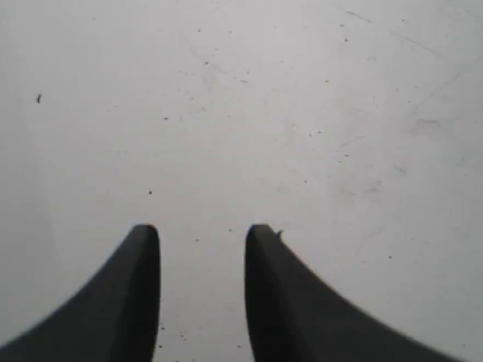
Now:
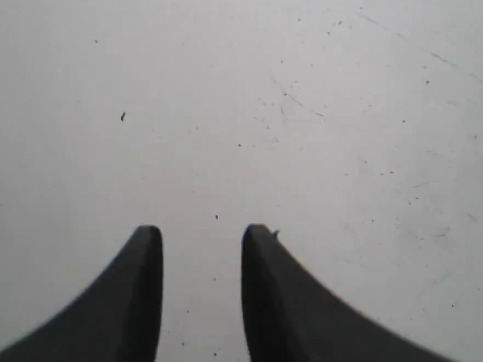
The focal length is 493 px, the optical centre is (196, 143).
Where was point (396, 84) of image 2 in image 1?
[315, 44]
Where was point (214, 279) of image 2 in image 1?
hidden
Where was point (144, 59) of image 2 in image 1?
[56, 39]
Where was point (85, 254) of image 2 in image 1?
[16, 246]
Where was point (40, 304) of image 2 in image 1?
out of view
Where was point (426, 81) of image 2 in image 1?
[345, 40]
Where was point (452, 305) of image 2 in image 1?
[388, 255]
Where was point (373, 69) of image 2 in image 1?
[292, 31]
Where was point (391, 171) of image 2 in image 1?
[319, 131]
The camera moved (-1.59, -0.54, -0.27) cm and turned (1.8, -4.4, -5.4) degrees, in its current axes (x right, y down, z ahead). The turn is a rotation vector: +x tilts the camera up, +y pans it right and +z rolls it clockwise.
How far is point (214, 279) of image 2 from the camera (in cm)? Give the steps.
Match in image 1: hidden, so can't triangulate
Estimated depth: about 23.6 cm
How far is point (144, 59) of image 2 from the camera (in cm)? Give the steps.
Match in image 1: (56, 39)
Lens distortion: small
Without the rotation = (56, 39) rotated by (-1.8, 4.4, 5.4) degrees = (106, 46)
Parallax in x = 106 - 144 = -38 px
Pixels from centre = 106 - 196 = -90 px
Depth = (focal length * move right - pixels from centre * move ahead) / parallax = (493 * (-1.59) - (-90) * (-0.27)) / (-38) = (-783.87 - 24.3) / (-38) = -808.17 / (-38) = 21.3 cm
